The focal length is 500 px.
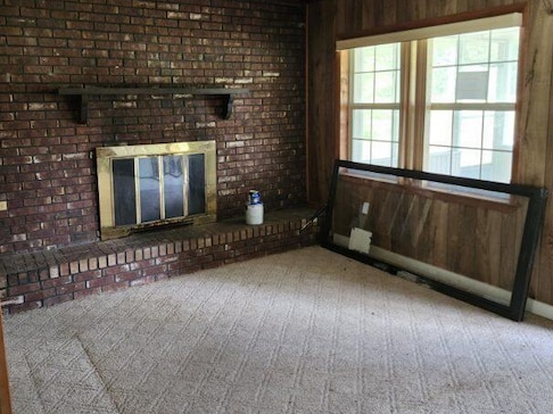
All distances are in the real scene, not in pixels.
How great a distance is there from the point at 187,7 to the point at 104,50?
83 centimetres

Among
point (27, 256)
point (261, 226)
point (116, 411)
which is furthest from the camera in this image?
point (261, 226)

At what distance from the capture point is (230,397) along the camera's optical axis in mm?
2495

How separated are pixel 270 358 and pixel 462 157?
6.84 ft

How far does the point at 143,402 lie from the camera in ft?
8.04

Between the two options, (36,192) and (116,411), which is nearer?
(116,411)

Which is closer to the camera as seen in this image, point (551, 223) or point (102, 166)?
point (551, 223)

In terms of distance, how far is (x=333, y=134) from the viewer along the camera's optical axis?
4.76 m

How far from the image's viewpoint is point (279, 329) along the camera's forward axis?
10.5ft

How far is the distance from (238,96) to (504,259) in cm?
262

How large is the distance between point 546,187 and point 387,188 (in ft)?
4.27

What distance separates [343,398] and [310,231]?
241 centimetres

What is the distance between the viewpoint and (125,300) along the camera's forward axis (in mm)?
3612

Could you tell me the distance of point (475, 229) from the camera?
12.0ft

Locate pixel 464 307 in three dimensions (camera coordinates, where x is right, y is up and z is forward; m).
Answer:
(1.29, -0.69, 3.49)

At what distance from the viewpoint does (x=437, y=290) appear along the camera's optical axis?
3.74 meters

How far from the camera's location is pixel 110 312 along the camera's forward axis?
11.2ft

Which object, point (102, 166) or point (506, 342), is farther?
point (102, 166)

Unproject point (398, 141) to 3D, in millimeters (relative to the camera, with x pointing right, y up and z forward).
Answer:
(1021, 549, 4171)

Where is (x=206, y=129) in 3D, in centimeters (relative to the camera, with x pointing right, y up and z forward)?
(-63, 70, 445)

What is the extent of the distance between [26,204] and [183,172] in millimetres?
1286

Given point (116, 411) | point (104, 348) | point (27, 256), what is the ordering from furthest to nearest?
1. point (27, 256)
2. point (104, 348)
3. point (116, 411)

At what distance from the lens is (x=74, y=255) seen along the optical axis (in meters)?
3.70
